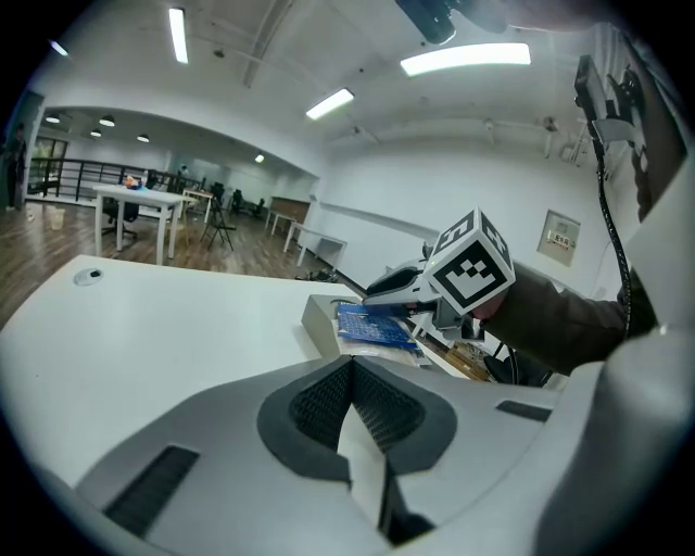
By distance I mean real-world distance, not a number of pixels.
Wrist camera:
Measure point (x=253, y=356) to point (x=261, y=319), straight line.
around 0.3 feet
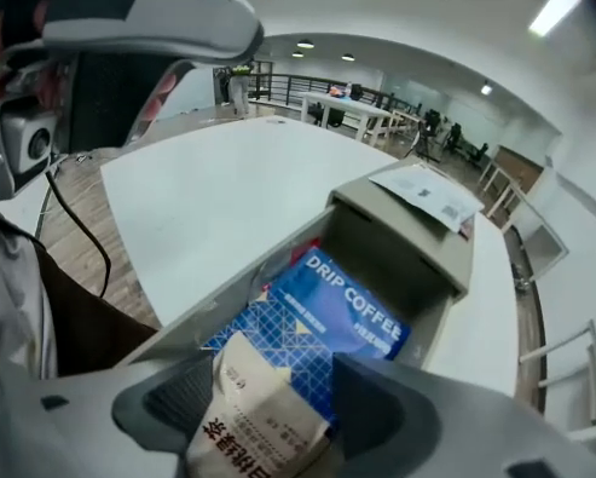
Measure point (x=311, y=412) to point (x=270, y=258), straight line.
around 0.3 feet
